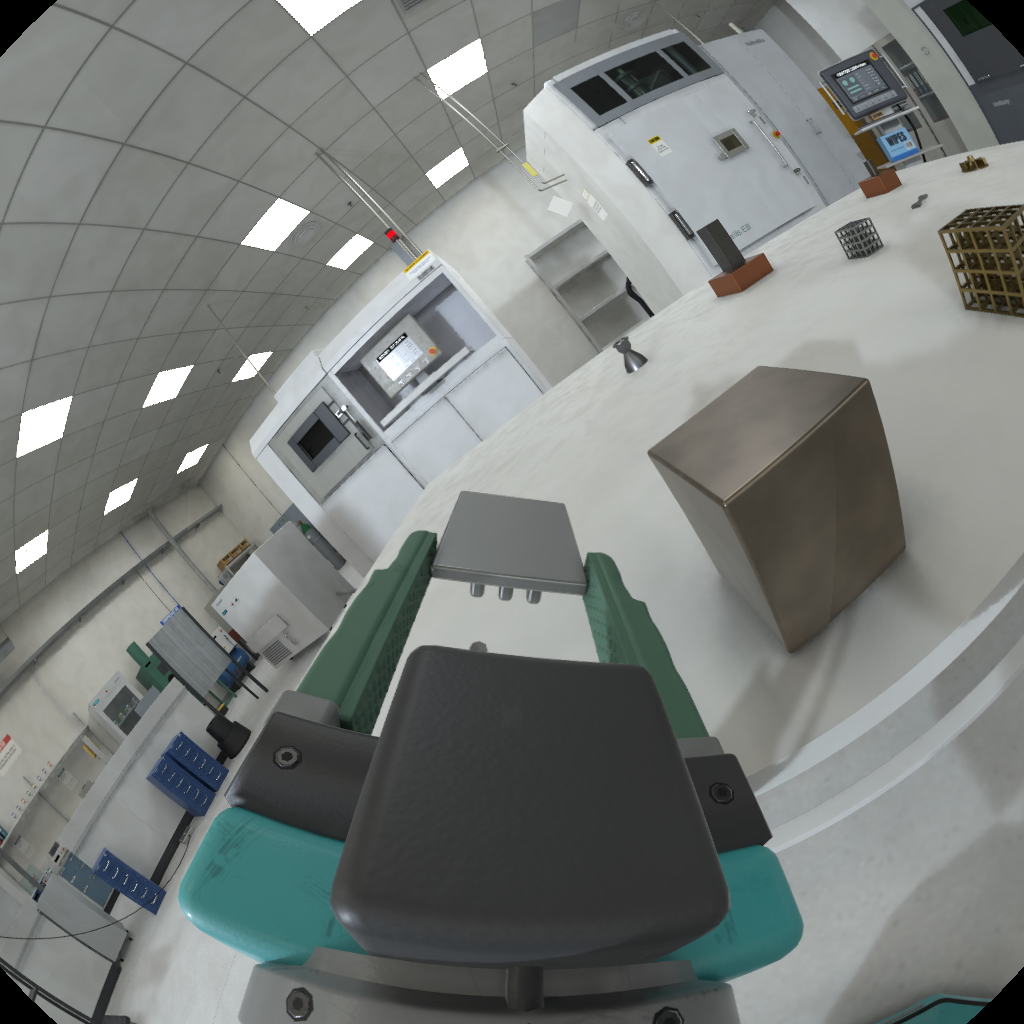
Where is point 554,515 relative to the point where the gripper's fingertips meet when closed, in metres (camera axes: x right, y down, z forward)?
(0.023, -0.018, 0.044)

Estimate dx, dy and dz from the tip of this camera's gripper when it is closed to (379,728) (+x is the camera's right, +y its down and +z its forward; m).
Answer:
(-0.114, 0.168, 0.144)

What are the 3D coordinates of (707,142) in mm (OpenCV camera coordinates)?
(1452, -2745, 1940)

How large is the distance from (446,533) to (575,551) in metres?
0.056

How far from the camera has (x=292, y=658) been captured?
462.3 centimetres

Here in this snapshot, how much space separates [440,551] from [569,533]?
2.53 inches

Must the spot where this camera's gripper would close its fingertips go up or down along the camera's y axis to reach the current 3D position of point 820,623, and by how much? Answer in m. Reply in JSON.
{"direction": "down", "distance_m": 0.026}

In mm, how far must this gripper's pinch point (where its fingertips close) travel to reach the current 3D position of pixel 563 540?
29

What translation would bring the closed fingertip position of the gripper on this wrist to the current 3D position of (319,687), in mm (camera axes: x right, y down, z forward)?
(-39, 17, -93)

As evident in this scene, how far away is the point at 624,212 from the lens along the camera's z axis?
8.089 ft

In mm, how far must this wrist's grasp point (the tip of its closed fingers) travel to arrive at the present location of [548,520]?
44

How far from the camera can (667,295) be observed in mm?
3017

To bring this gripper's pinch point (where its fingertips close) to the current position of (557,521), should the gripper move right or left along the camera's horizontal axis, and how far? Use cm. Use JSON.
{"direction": "right", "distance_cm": 2.3}

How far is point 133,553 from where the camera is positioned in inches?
216.90

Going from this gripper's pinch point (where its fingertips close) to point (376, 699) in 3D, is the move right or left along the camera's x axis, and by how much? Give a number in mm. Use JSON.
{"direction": "left", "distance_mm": 31}

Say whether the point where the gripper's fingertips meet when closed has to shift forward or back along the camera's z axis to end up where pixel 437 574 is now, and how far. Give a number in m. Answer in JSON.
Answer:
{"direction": "back", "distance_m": 0.019}

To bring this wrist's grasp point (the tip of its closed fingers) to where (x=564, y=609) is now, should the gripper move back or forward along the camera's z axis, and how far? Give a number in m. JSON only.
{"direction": "forward", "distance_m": 0.117}

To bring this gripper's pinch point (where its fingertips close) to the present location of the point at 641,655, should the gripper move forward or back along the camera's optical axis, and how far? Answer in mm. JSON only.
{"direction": "back", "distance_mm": 67}

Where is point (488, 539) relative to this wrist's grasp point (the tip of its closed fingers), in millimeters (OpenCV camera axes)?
(-9, -8, 7)

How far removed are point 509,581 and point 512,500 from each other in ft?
0.268
